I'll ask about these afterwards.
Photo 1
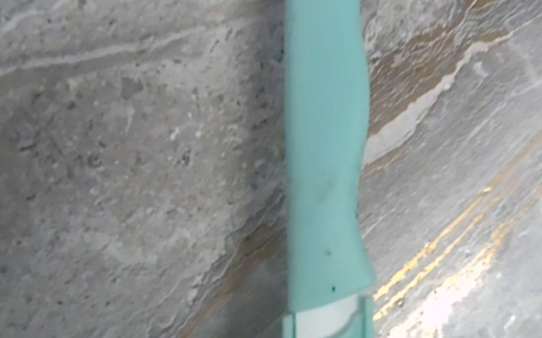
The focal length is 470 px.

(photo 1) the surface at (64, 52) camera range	130mm
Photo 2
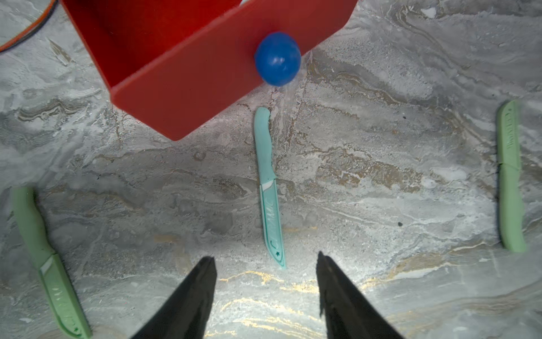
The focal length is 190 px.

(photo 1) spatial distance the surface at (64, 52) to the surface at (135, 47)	17mm
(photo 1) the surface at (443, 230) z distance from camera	127mm
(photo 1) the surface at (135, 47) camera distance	131mm
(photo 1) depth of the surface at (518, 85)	134mm
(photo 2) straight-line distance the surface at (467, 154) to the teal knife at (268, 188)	238mm
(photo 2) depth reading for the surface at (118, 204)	214mm
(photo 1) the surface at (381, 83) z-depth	132mm
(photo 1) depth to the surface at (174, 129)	128mm
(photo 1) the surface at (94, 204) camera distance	125mm
